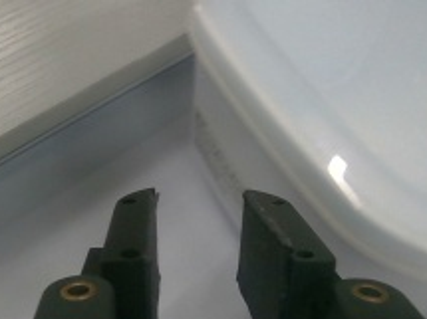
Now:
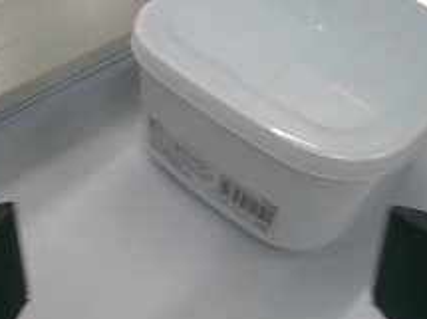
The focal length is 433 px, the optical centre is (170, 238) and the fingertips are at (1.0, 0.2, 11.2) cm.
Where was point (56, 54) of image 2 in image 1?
[92, 64]
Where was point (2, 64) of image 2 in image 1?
[24, 79]
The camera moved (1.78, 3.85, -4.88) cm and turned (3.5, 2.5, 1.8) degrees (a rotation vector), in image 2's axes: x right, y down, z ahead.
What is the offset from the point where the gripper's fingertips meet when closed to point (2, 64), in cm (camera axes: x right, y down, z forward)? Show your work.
In image 1: (24, 79)
Lens distortion: small
Without the rotation = (24, 79) rotated by (-3.5, -2.5, -1.8) degrees = (1, 111)
Disparity in y = 111 - 64 = 47 px
Pixels from centre = 111 - 238 = -127 px
Depth = (focal length * move down - pixels from centre * move ahead) / disparity = (433 * 3.85 - (-127) * (-4.88)) / 47 = (1667.05 - 619.76) / 47 = 1047.29 / 47 = 22.3 cm
Right of the camera = (x - centre x) * depth / focal length = (2 - 170) * 22.3 / 433 = -8.7 cm
Down from the camera = (y - centre y) * depth / focal length = (64 - 238) * 22.3 / 433 = -9.0 cm
From the fingertips = (right, down, depth) - fingertips = (-8.7, -9.0, 22.3) - (1.0, 0.2, 11.2) = (-9.7, -9.2, 11.1) cm
If I closed now, would that point be between the fingertips? no
